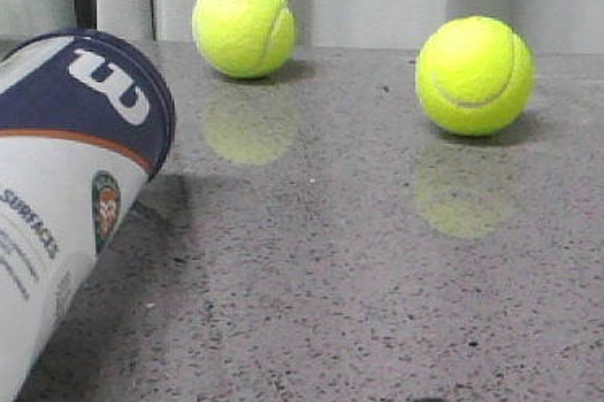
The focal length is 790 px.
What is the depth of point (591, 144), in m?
0.456
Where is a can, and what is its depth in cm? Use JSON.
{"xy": [21, 175], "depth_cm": 23.8}
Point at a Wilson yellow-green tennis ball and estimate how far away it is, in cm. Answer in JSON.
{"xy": [473, 67], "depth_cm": 42.4}
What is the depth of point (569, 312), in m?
0.293
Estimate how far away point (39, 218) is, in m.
0.234
